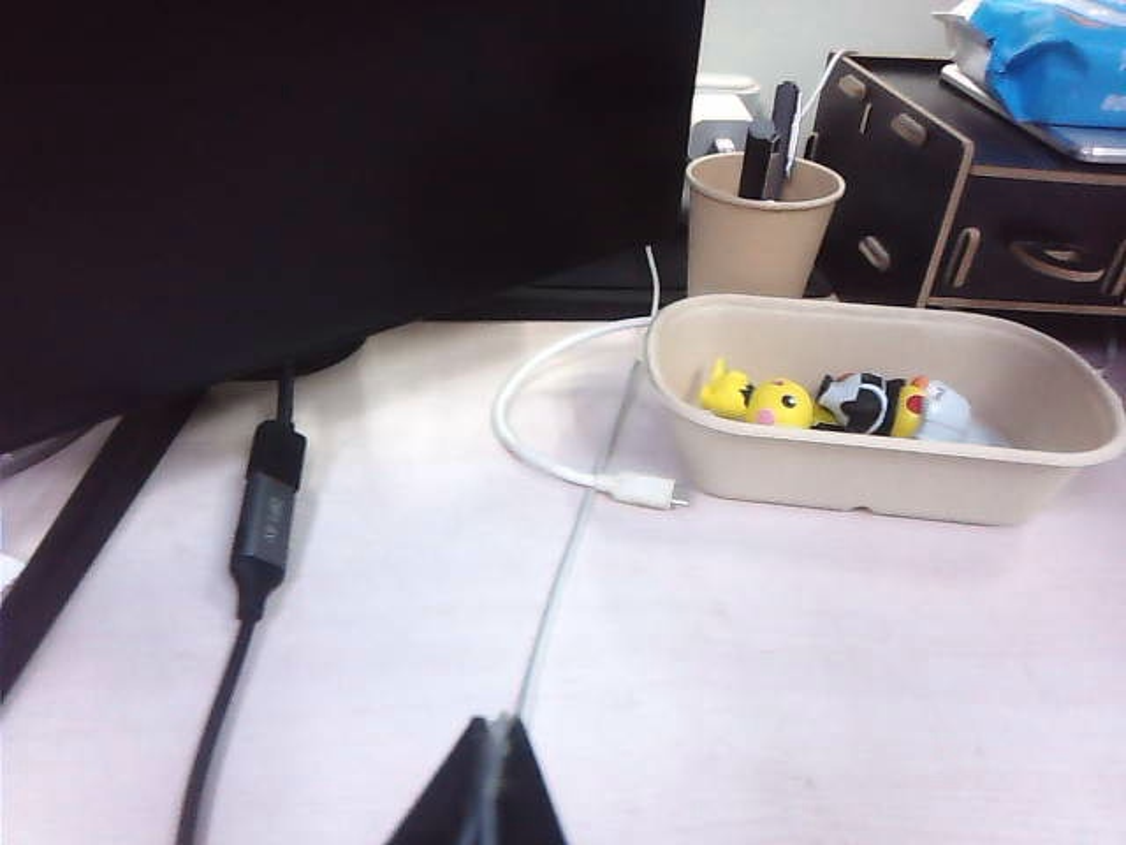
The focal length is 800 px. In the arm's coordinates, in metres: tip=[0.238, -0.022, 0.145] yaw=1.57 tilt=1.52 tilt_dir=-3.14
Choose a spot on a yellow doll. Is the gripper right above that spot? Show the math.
Yellow doll: pixel (762, 402)
Where the gripper would land: below the image
Offset right in the image: about 0.089 m
Offset up in the image: about 0.238 m
Image right, in the arm's axes = (cos(yaw), sin(yaw)) = (cos(1.57), sin(1.57)) = (0.001, 1.000)
Image up, in the arm's axes = (-sin(yaw), cos(yaw)) = (-1.000, 0.001)
Move = offset right * image right + offset up * image up = 0.089 * (0.001, 1.000) + 0.238 * (-1.000, 0.001) = (-0.238, 0.089) m
Target = tip + move = (0.238, -0.022) + (-0.238, 0.089) = (0.000, 0.067) m
Distance to move = sqrt((-0.238)^2 + 0.089^2) = 0.254 m
Lined up (within 0.02 m)? 0.254 >= 0.02, so no
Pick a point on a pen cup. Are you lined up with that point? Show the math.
Pen cup: pixel (759, 220)
Where the gripper would land: below the image
Offset right in the image: about 0.089 m
Offset up in the image: about 0.300 m
Image right, in the arm's axes = (cos(yaw), sin(yaw)) = (cos(1.57), sin(1.57)) = (0.001, 1.000)
Image up, in the arm's axes = (-sin(yaw), cos(yaw)) = (-1.000, 0.001)
Move = offset right * image right + offset up * image up = 0.089 * (0.001, 1.000) + 0.300 * (-1.000, 0.001) = (-0.300, 0.089) m
Target = tip + move = (0.238, -0.022) + (-0.300, 0.089) = (-0.062, 0.067) m
Distance to move = sqrt((-0.300)^2 + 0.089^2) = 0.313 m
Lined up (within 0.02 m)? 0.313 >= 0.02, so no
